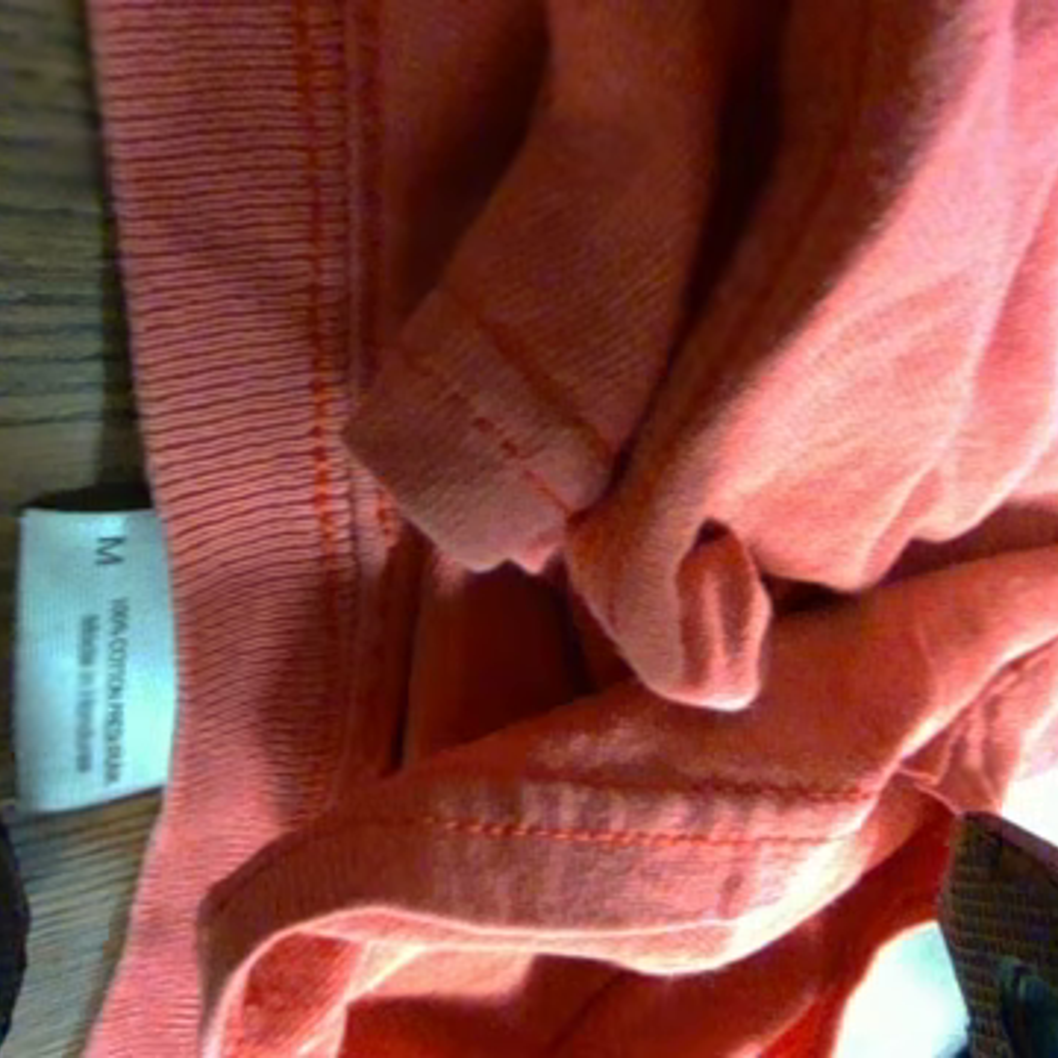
is the white size label at pixel x=89, y=662 over 1 inch wide
True or false?
Answer:
False
Depth of the white size label at pixel x=89, y=662 from the viewer? Answer in inches.
Answer:
3.6
